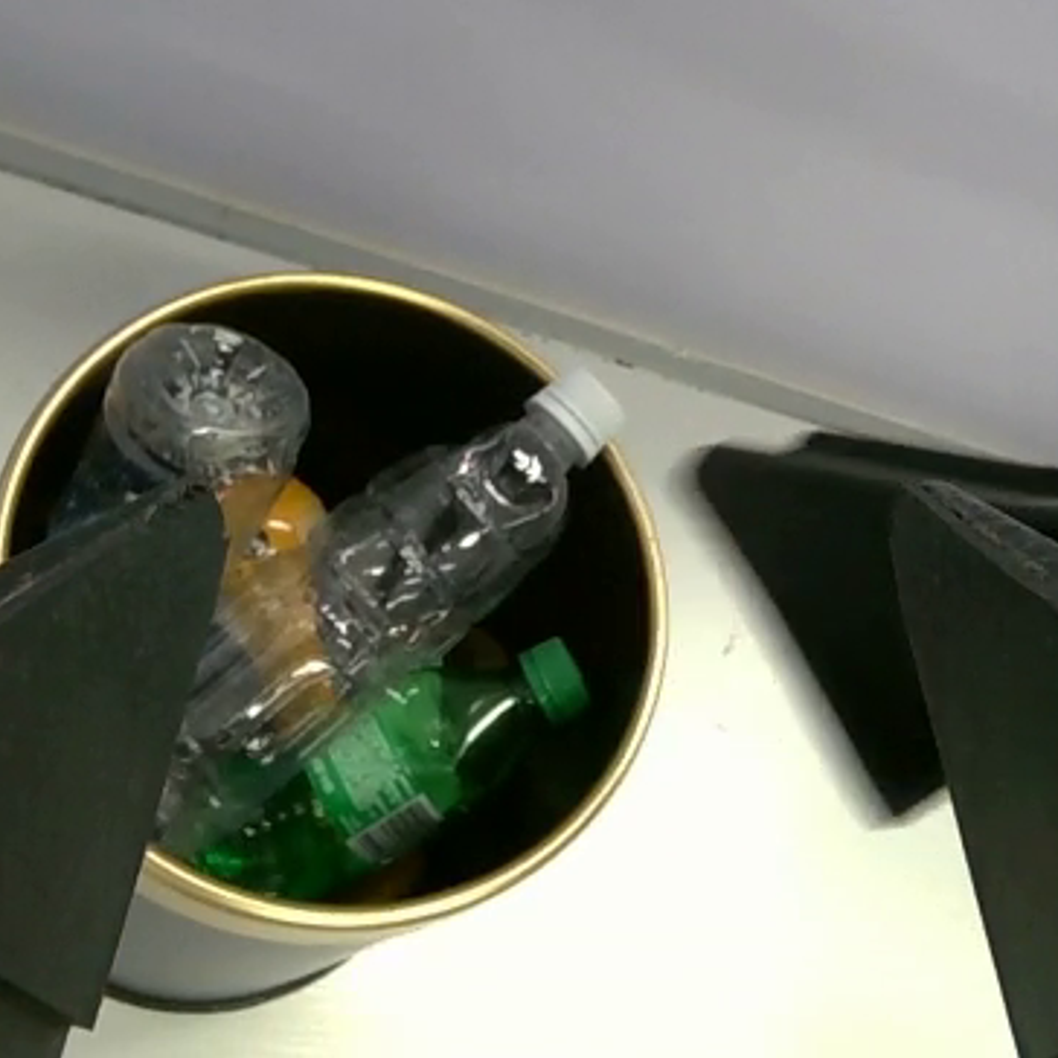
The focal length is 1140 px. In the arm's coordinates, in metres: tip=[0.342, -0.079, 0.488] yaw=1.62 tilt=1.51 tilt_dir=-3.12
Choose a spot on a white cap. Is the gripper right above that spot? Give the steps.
White cap: pixel (579, 405)
Where the gripper would land: (134, 973)
Error right in the picture ≈ 0.089 m
Error up in the picture ≈ 0.157 m
Picture right, in the arm's axes = (cos(yaw), sin(yaw)) = (cos(1.62), sin(1.62)) = (-0.049, 0.999)
Picture up, in the arm's axes = (-sin(yaw), cos(yaw)) = (-0.999, -0.049)
Move = error right × picture right + error up × picture up = 0.089 × (-0.049, 0.999) + 0.157 × (-0.999, -0.049) = (-0.161, 0.081) m
New position = tip + move = (0.342, -0.079) + (-0.161, 0.081) = (0.181, 0.002) m
Length of the move = √((-0.161)² + 0.081²) = 0.180 m
Lined up (within 0.02 m)? 0.180 ≥ 0.02, so no
